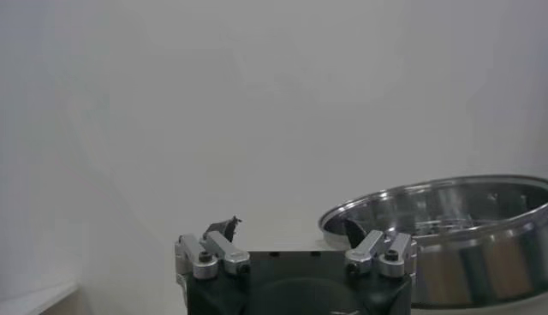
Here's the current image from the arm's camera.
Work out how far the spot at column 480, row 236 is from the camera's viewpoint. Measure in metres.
approx. 0.257 metres

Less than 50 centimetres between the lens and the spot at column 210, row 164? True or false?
false

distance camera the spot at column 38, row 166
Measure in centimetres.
approx. 66.1 centimetres

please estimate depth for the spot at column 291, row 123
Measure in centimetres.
approx. 67.4 centimetres

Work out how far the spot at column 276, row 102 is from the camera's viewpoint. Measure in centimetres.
approx. 66.8 centimetres

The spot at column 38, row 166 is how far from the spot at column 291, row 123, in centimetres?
approx. 60.8 centimetres

